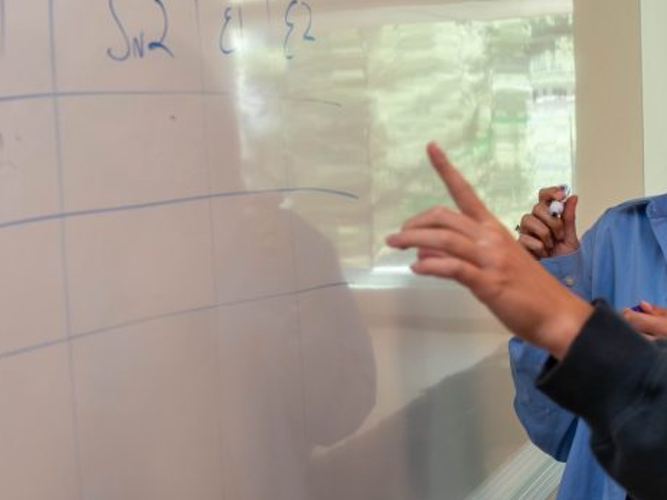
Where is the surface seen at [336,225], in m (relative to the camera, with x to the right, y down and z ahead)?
(0.00, -0.03, 1.45)

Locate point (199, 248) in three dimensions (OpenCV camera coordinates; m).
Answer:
(-0.14, 0.00, 1.16)

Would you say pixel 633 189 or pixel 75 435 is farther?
pixel 633 189

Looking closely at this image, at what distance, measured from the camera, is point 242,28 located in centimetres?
122

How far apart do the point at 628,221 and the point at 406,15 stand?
1.49 ft

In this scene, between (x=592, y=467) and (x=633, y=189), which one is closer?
(x=592, y=467)

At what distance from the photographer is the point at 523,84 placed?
219 cm

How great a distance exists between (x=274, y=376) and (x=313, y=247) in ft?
0.58

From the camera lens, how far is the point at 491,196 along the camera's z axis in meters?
2.03

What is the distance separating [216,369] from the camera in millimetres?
1197

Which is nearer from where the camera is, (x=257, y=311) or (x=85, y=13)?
(x=85, y=13)

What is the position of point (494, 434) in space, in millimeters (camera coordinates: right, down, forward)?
(312, 355, 2153)

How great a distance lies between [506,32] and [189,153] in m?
1.11

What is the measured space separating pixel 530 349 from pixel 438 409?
39 centimetres

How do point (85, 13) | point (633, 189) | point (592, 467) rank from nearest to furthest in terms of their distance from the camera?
point (85, 13), point (592, 467), point (633, 189)

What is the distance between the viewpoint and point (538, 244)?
164 cm

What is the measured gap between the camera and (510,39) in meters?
2.11

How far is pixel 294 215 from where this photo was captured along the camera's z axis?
1.34m

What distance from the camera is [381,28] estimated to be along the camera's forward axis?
1.57m

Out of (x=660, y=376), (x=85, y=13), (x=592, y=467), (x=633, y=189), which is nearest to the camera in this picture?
(x=660, y=376)

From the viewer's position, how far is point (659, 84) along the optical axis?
146 inches

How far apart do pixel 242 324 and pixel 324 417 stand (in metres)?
0.25

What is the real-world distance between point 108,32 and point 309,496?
0.66 meters
